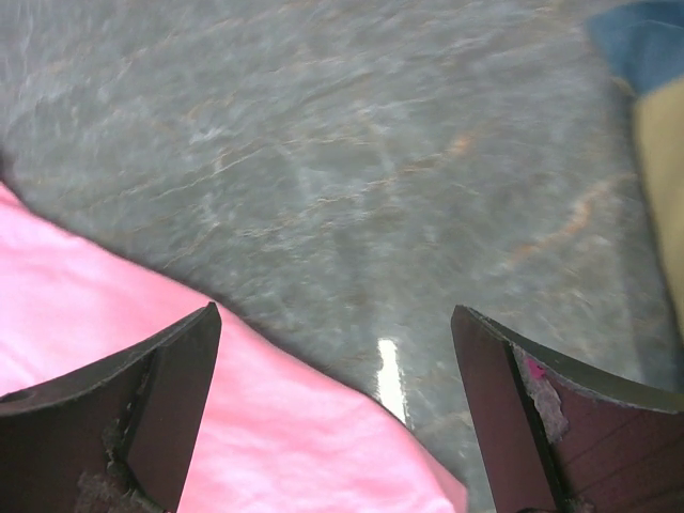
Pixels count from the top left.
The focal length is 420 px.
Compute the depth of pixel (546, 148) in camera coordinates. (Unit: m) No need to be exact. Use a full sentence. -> Pixel (546, 148) is at a depth of 0.34 metres.
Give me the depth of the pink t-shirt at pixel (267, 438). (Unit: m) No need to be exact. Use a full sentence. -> The distance from the camera to the pink t-shirt at pixel (267, 438) comes out to 0.28 metres.
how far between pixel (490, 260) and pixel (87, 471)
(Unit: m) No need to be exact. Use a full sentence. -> Pixel (87, 471) lies at a distance from pixel (490, 260) of about 0.31 metres.
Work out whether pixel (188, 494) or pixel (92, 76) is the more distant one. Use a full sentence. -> Between pixel (188, 494) and pixel (92, 76), the more distant from the lens is pixel (92, 76).
